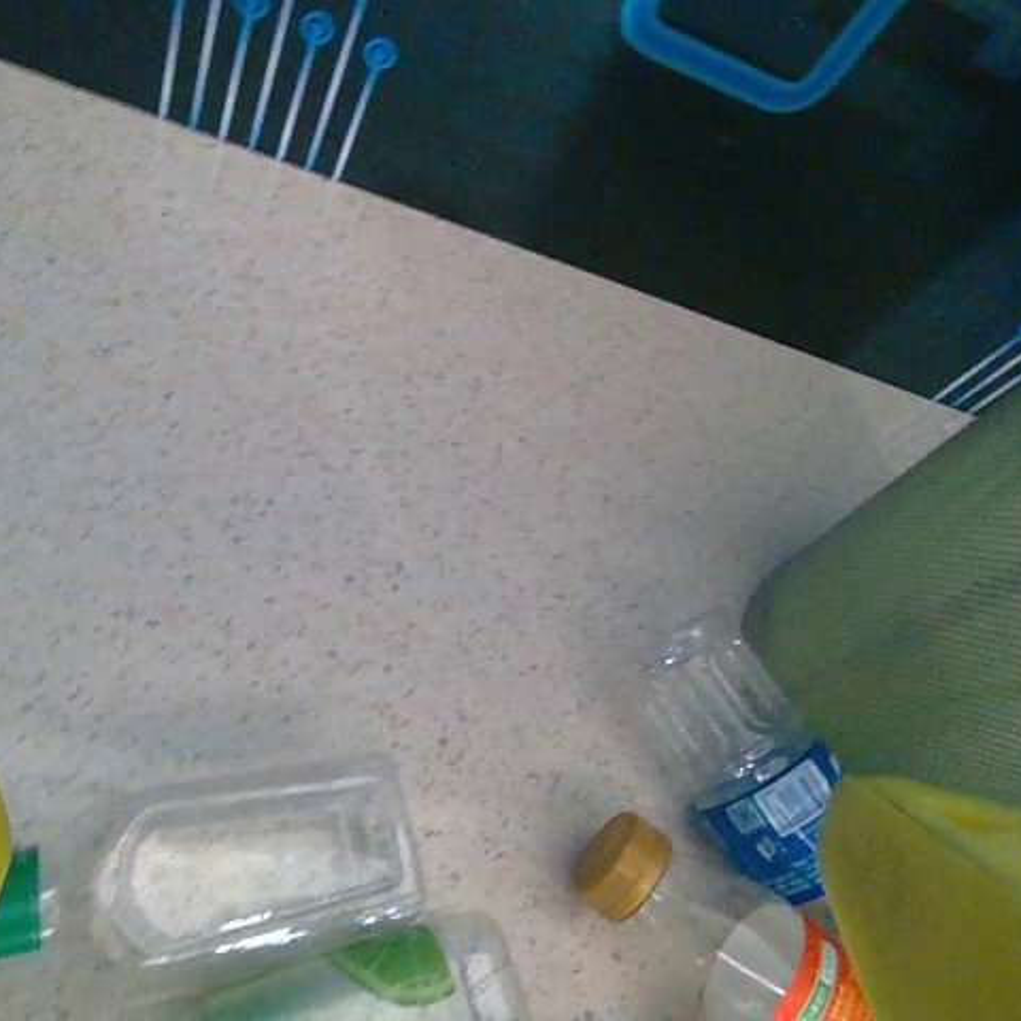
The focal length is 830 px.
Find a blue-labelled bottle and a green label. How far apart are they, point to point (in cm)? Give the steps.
Blue-labelled bottle: at (756, 762), depth ≈ 34.9 cm
Green label: at (330, 977), depth ≈ 24.7 cm
Difference across the image ≈ 17.5 cm
Depth difference = 34.9 - 24.7 = 10.2 cm
Distance = √(difference across the image² + depth difference²) = √(17.5² + 10.2²) = 20.3 cm
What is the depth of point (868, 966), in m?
0.08
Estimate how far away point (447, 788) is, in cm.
34.8
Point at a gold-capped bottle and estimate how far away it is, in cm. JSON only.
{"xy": [628, 862], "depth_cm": 31.4}
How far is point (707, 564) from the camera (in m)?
0.47
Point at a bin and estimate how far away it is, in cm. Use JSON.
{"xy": [964, 617], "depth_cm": 32.0}
